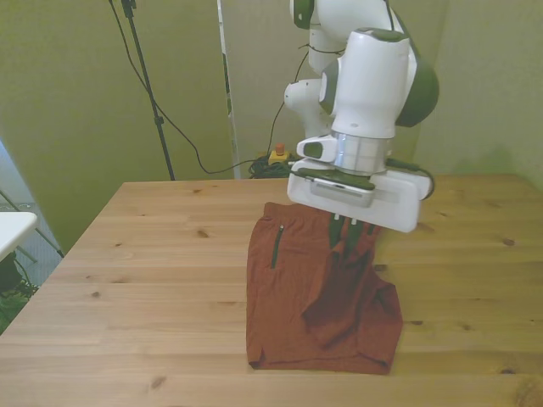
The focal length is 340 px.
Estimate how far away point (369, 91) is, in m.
0.412
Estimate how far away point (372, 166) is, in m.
0.446
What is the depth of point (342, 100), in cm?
44.2
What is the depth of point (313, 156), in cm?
48.5
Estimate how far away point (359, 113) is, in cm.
42.8
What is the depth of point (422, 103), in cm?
49.6
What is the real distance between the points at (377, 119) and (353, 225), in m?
0.165
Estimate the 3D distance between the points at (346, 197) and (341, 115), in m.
0.118
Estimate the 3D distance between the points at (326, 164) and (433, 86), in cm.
19.8
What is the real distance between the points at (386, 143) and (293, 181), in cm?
15.2
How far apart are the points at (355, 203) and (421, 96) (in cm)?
18.6
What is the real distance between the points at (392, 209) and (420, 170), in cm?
6.4
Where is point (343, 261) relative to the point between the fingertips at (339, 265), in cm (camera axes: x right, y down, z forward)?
0.2, -1.0, -1.8
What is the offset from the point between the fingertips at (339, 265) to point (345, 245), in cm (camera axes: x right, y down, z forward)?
0.3, -3.7, -2.9
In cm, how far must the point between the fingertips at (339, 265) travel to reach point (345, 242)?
5.1
